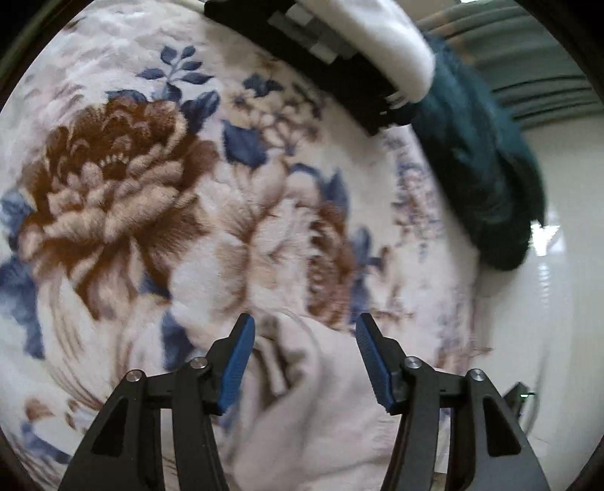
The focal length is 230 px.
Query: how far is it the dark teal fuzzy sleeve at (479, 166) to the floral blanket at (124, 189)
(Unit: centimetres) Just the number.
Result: 59.5
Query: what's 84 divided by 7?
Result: 12
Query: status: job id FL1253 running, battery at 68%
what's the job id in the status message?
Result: the job id is FL1253.
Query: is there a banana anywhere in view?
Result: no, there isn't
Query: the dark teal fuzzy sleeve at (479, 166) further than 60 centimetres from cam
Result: Nope
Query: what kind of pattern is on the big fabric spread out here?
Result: flowers and leaves
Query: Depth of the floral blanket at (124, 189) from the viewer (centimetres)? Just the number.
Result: 11.0
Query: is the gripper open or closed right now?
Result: the gripper is open, with a gap between its two fingers.
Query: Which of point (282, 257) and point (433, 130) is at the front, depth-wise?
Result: point (282, 257)
